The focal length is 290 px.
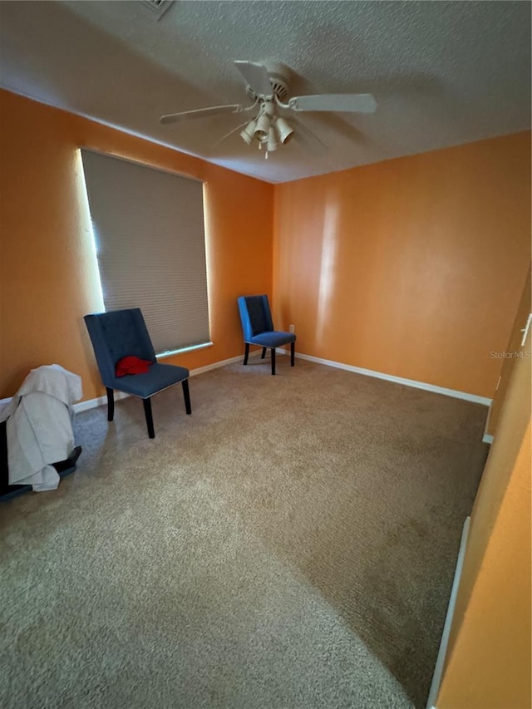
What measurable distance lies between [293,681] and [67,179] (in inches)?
130

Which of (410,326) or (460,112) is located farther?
(410,326)

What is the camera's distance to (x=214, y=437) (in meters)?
2.34

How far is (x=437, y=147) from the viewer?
2.73m

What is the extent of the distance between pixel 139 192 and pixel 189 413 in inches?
83.9

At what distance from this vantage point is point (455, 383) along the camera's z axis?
309 cm

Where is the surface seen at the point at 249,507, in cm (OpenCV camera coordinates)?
(-9, 88, 168)

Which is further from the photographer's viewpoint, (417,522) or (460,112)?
(460,112)

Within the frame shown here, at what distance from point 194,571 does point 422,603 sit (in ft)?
3.23

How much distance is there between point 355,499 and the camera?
1.74 meters

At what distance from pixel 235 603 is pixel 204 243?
323 centimetres

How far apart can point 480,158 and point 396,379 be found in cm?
225

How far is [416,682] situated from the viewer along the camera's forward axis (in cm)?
98

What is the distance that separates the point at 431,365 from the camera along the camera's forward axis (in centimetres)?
321

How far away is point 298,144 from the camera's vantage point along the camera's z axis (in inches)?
105

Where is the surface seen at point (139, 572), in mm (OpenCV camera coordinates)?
(-573, 984, 1315)

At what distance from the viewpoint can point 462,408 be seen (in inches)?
113

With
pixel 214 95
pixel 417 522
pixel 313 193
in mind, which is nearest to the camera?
pixel 417 522

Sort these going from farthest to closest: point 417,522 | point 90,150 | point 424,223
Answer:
point 424,223
point 90,150
point 417,522

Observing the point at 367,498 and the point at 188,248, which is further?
the point at 188,248

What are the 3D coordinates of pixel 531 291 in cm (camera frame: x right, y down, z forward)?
(187, -45, 205)

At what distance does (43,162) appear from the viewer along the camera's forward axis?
2.21 metres

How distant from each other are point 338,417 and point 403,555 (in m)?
1.32
